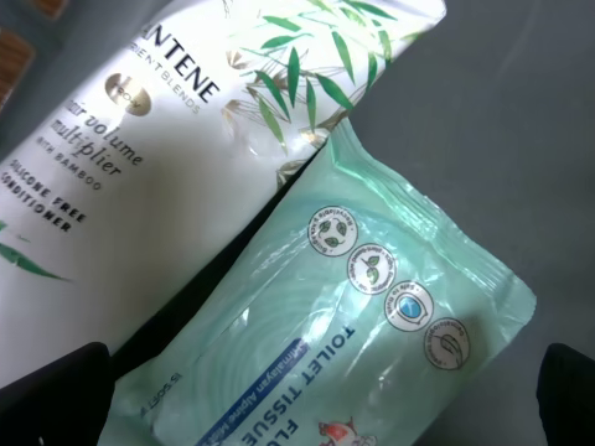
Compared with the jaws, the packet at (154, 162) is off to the left.
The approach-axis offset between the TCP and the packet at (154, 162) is 2.8 centimeters.
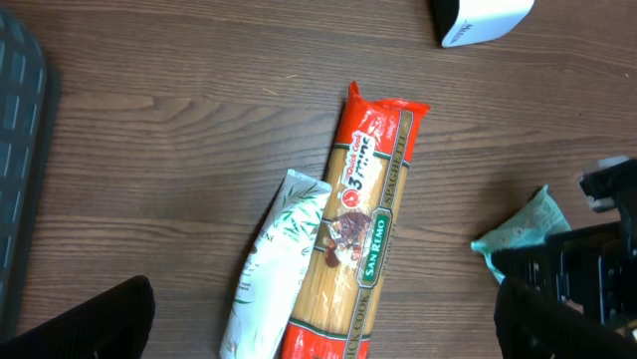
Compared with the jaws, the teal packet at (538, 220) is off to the right.
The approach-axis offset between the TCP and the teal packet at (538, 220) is 22.9 centimeters.
